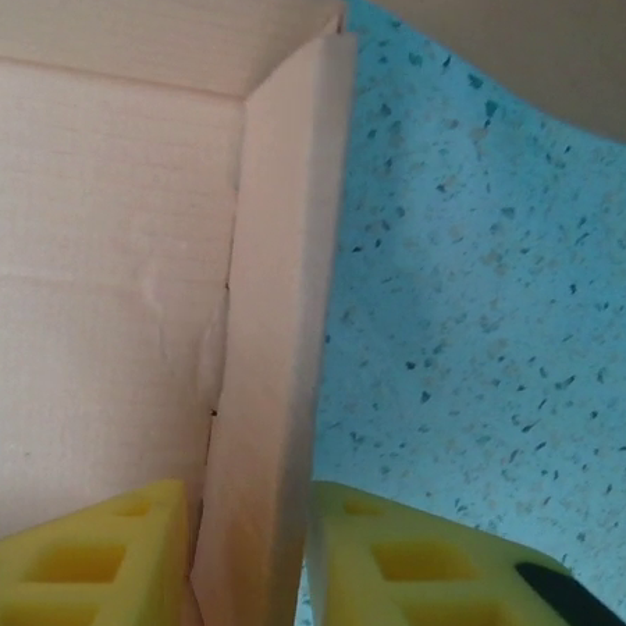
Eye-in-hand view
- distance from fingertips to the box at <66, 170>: 68 millimetres
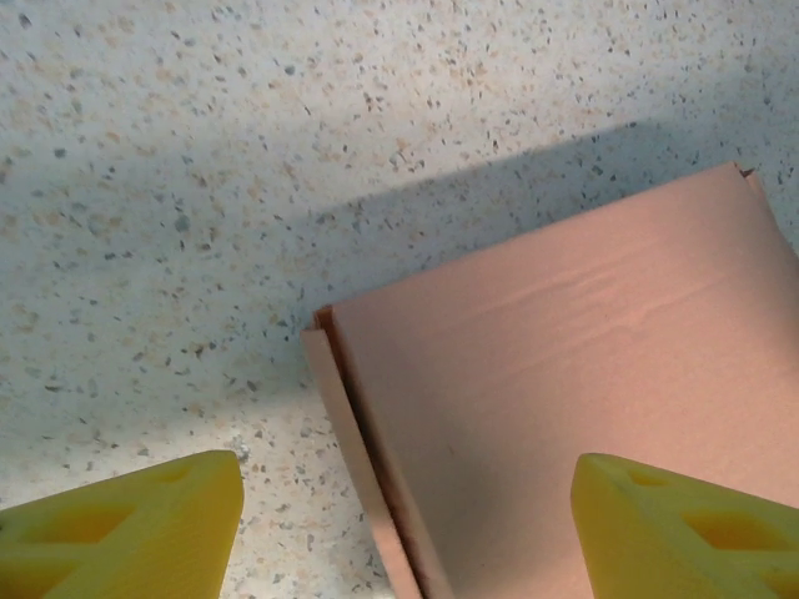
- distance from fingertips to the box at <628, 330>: 79 millimetres
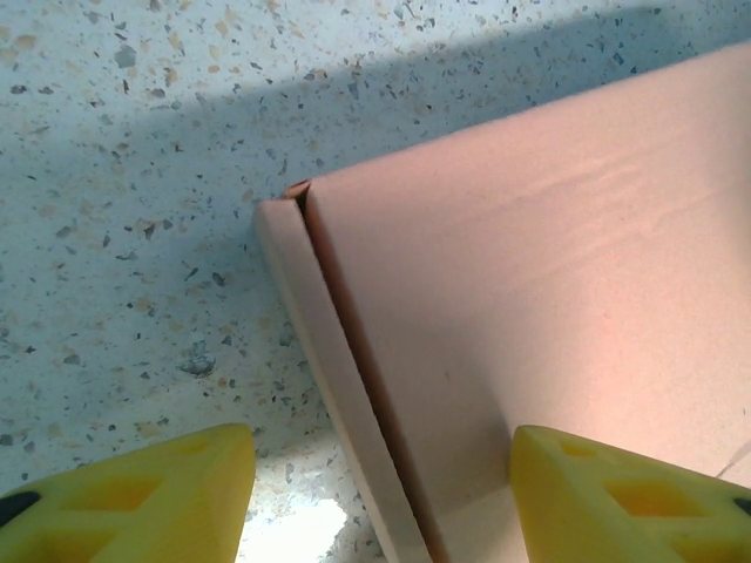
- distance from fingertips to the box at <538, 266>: 50 millimetres
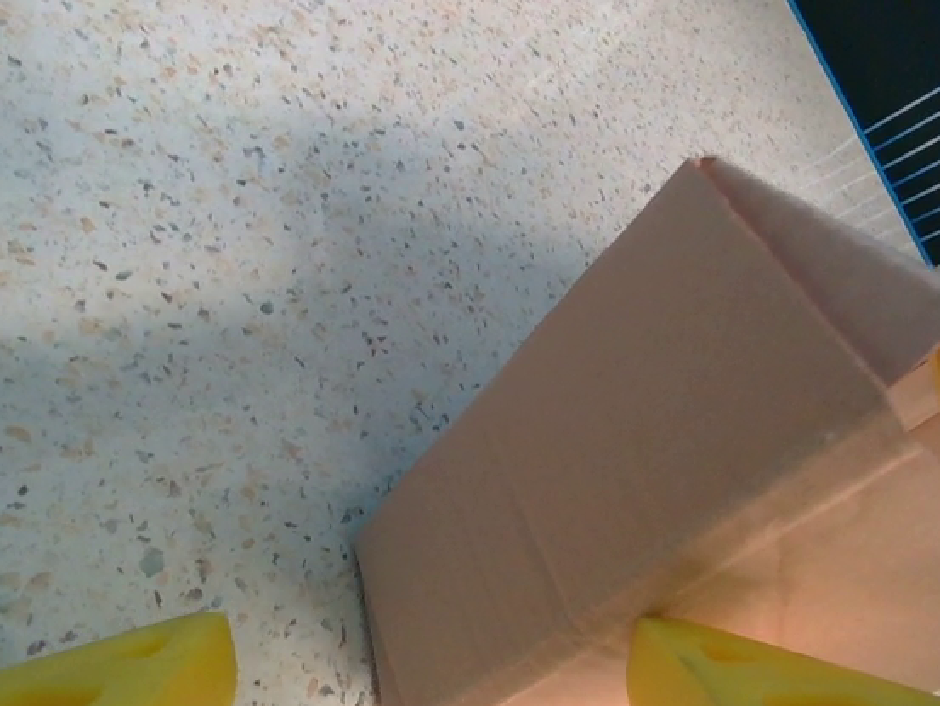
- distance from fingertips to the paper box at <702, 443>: 46 millimetres
